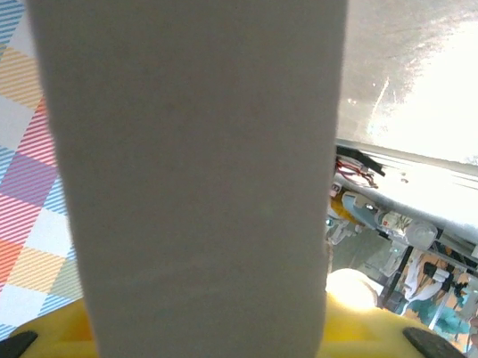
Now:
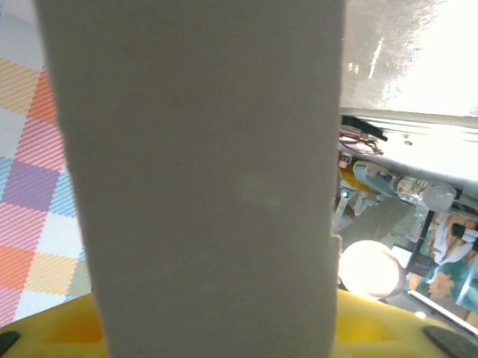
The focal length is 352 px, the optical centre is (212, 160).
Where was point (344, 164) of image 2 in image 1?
[334, 193]
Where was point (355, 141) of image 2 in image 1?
[353, 172]
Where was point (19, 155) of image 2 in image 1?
[22, 148]
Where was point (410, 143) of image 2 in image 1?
[406, 181]
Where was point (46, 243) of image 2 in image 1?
[36, 238]
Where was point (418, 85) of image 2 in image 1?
[431, 132]
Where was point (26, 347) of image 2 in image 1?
on the gripper
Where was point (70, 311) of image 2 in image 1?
on the gripper
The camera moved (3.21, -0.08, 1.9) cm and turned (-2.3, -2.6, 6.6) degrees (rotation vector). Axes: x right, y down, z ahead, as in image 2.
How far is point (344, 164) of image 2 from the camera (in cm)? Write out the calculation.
In image 1: (334, 193)
Lens distortion: small
With the camera's turn undone = (334, 193) rotated by (2.3, 2.6, -6.6) degrees = (354, 164)
Parallax in x = 354 - 344 = 10 px
Pixels from centre = 354 - 212 = 142 px
Depth = (focal length * move right - pixels from centre * move ahead) / parallax = (352 * 3.21 - 142 * 1.9) / 10 = (1129.92 - 269.8) / 10 = 860.12 / 10 = 86.0 cm
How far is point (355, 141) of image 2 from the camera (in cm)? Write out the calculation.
In image 1: (353, 172)
Lens distortion: small
With the camera's turn undone = (353, 172) rotated by (2.3, 2.6, -6.6) degrees = (372, 140)
Parallax in x = 372 - 355 = 17 px
Pixels from centre = 372 - 212 = 160 px
Depth = (focal length * move right - pixels from centre * move ahead) / parallax = (352 * 3.21 - 160 * 1.9) / 17 = (1129.92 - 304) / 17 = 825.92 / 17 = 48.6 cm
